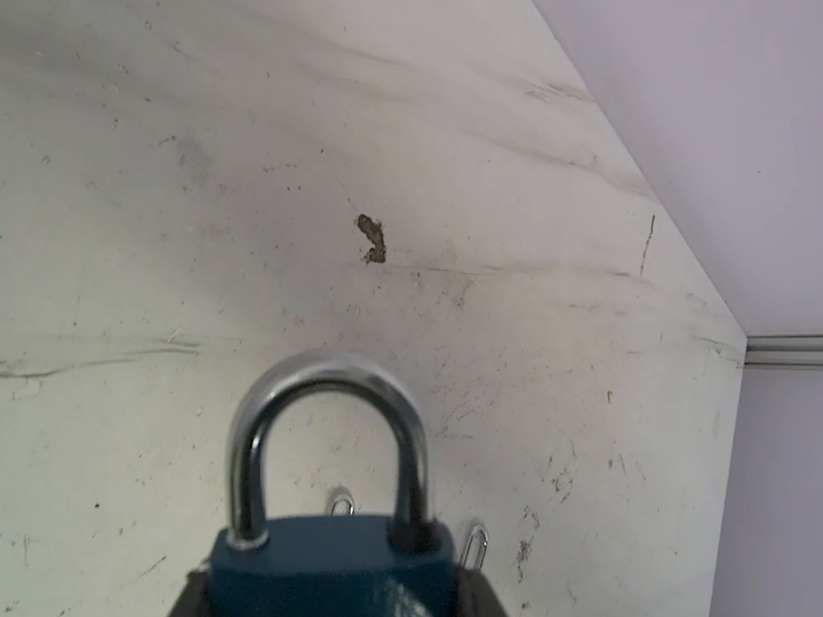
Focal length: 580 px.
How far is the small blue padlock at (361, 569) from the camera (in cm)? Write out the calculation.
Physical size ≈ 3.6 cm
Edge pixels: (211, 566), (455, 572)
Size in pixels = √((455 - 211)² + (572 - 566)²) = 244 px
Depth = focal length · physical size / size in pixels = 580 · 3.6 / 244 = 8.6 cm
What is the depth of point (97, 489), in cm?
25.2
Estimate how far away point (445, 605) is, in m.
0.084
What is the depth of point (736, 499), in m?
0.699
